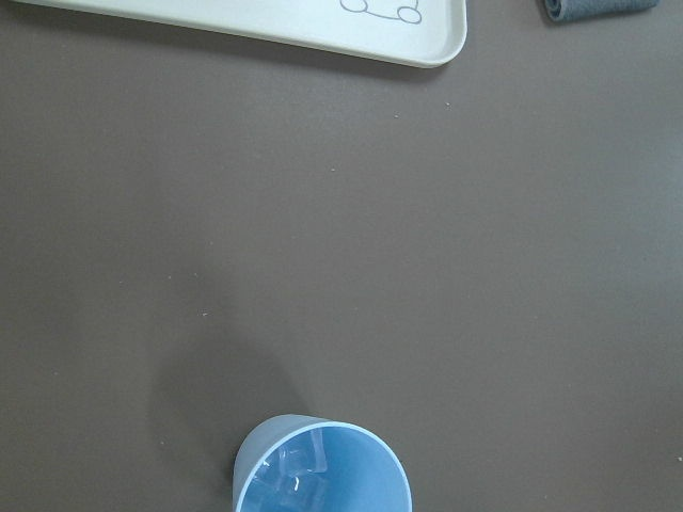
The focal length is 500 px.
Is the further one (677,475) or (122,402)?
(677,475)

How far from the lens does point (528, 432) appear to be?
332 millimetres

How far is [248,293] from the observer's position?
28.5 centimetres

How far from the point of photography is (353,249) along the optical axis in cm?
30.9

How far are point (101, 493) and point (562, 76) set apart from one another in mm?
411

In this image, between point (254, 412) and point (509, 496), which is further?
point (509, 496)

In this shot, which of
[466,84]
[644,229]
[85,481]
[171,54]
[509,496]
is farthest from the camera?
[644,229]

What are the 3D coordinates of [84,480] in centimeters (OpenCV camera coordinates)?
(-12.9, 11.1, 24.7)

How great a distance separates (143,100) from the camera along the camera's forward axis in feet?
0.916

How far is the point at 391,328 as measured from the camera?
12.22 inches

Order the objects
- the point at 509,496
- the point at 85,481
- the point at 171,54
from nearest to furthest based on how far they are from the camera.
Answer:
the point at 85,481 < the point at 171,54 < the point at 509,496

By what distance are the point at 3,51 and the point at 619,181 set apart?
1.370 feet

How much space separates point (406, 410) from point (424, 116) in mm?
193

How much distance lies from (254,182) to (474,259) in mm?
154

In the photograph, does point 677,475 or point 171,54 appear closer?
point 171,54

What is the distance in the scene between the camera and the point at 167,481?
0.259 metres

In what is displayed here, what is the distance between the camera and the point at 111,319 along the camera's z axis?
0.260 metres

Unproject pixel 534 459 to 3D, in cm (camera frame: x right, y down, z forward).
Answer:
(12.8, 13.4, 33.1)

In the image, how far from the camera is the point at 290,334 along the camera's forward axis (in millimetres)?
290

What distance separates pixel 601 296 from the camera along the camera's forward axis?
0.367m

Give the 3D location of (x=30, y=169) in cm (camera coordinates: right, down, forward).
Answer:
(-16.2, -4.7, 25.7)

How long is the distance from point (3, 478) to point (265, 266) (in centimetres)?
16.4

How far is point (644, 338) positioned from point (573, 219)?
0.351 feet
